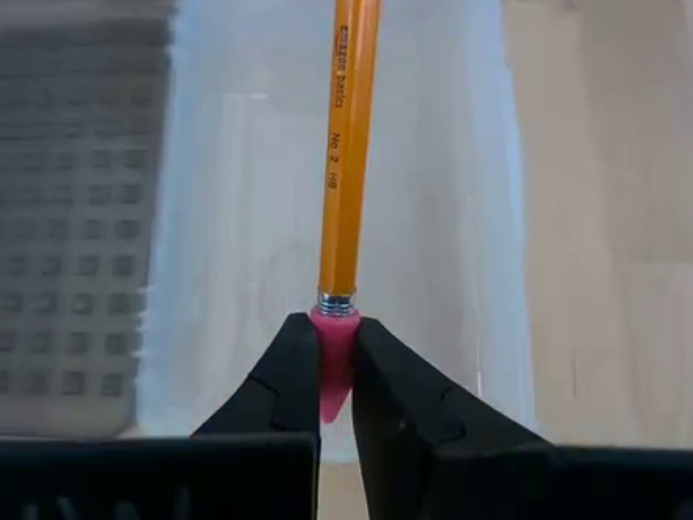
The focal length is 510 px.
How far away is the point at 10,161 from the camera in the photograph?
226mm

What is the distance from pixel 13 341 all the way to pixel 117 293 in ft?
0.163

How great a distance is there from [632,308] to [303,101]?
164 millimetres

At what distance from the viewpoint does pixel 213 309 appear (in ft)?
0.691

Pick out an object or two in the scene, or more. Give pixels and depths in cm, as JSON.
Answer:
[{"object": "orange pencil", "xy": [345, 144], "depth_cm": 8.4}]

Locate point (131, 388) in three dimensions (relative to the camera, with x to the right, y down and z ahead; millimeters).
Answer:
(-89, 53, 202)

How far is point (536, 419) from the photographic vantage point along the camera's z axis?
0.204 meters

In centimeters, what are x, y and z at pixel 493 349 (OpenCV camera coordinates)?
(5.8, 3.5, 21.0)

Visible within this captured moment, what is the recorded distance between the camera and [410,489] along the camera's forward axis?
2.62 inches

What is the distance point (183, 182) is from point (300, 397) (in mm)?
173

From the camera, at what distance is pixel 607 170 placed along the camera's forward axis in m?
0.229

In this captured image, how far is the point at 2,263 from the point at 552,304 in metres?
0.238

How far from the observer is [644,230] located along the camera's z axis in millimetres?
223

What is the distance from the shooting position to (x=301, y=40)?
24.3 centimetres

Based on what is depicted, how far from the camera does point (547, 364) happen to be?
210 mm

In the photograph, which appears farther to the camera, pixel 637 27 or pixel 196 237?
pixel 637 27

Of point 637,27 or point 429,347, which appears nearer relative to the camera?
point 429,347
